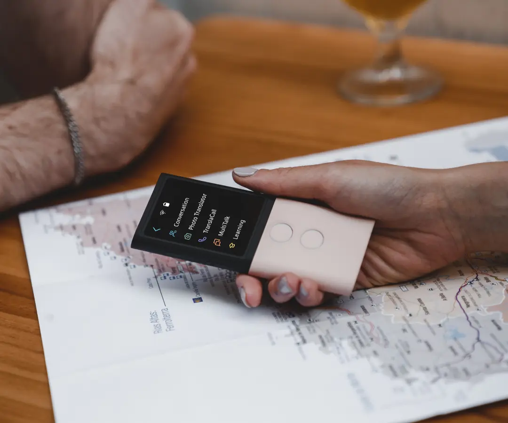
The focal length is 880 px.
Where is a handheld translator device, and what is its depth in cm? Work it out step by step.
Location: (253, 232)
Edge pixels: (143, 214), (364, 253)
Span in the image = sqrt((364 - 143)**2 + (253 - 214)**2) = 224 px
Actual span ~ 11.8 cm
Distance = focal length * actual span / span in the image = 880 * 11.8 / 224 = 46.4 cm
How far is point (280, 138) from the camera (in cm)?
62.2
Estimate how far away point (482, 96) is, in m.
0.647
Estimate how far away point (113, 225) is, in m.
0.547
